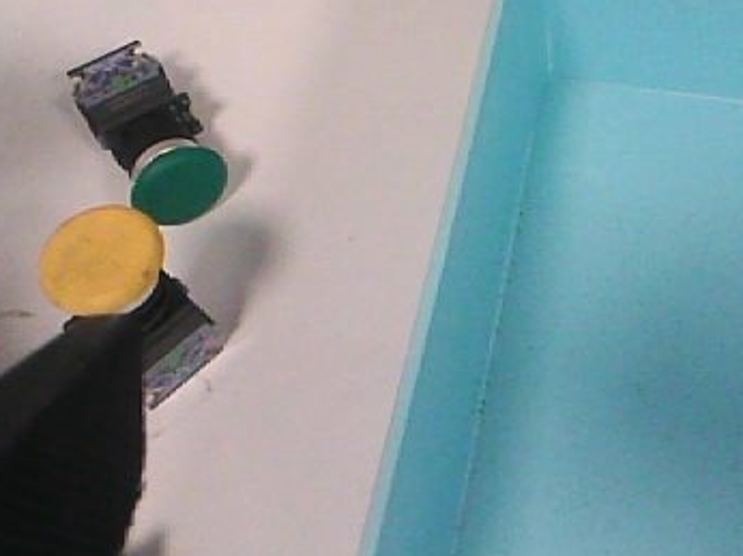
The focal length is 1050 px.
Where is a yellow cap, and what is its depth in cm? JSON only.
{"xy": [102, 260], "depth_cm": 33.6}
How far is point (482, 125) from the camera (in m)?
0.339
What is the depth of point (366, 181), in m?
0.445
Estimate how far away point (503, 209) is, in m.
0.397
